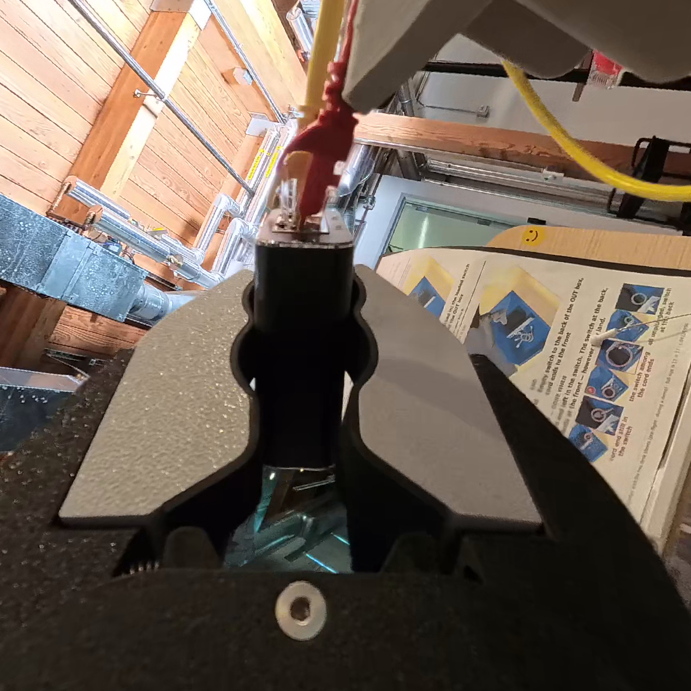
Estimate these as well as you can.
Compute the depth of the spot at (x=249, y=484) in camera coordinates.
0.074m

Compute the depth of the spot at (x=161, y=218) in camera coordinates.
3.050m

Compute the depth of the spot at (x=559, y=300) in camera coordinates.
0.470m

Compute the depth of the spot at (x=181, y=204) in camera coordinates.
3.178m

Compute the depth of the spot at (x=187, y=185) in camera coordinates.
3.158m

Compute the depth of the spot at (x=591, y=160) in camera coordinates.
0.232m

